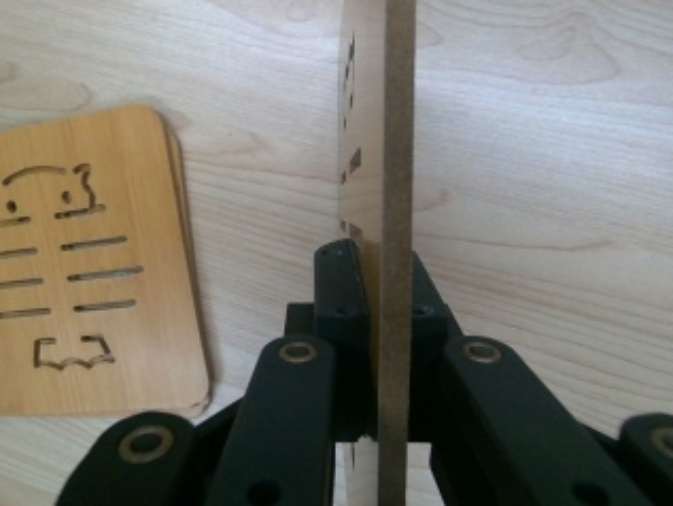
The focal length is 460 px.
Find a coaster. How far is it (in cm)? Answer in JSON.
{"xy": [54, 205], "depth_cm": 21.5}
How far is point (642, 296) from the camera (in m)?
0.181
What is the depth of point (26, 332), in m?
0.228
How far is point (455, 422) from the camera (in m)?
0.068
